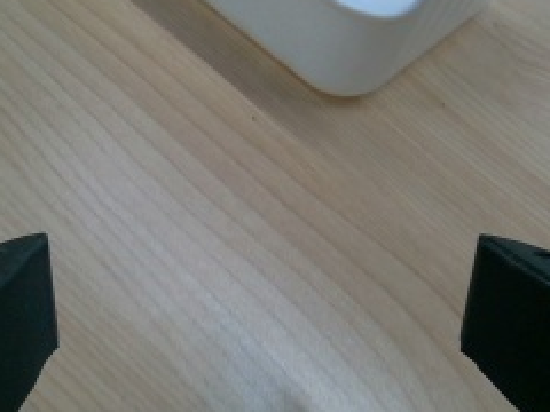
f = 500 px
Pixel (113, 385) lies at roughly 0.142 metres from the camera.
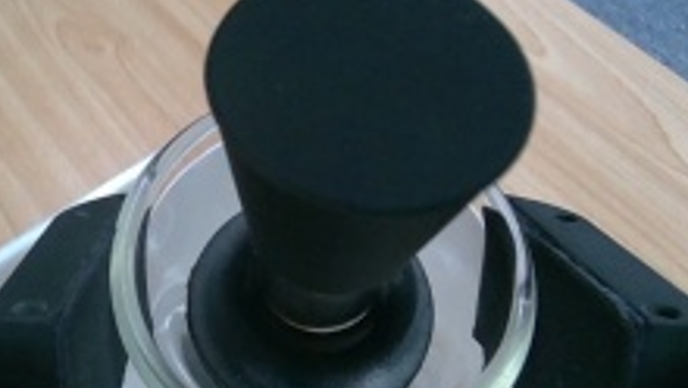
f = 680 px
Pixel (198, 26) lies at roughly 0.304 metres from the camera.
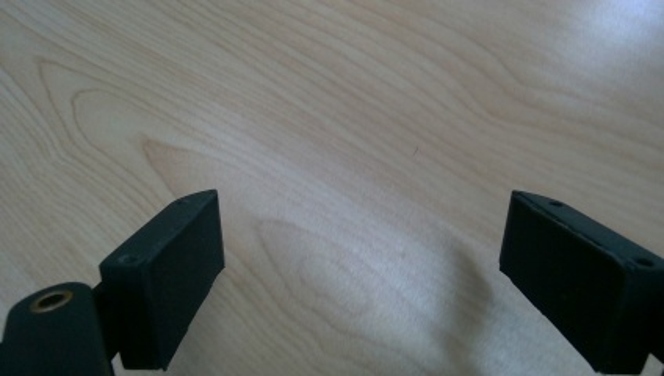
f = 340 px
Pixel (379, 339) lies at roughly 0.099 metres from the camera.
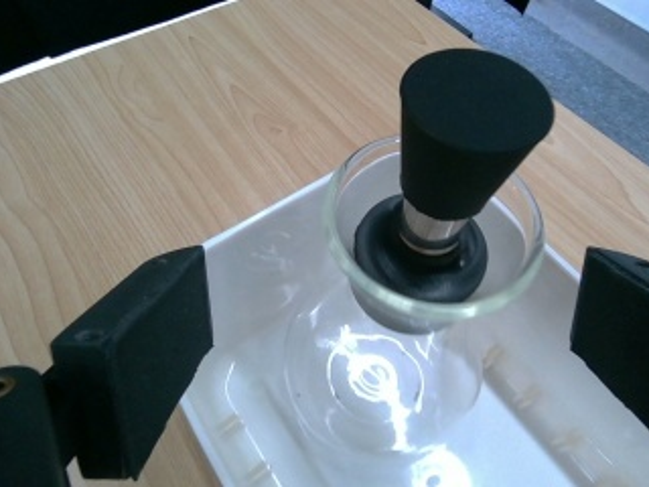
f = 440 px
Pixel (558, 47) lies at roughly 1.366 metres from the camera.
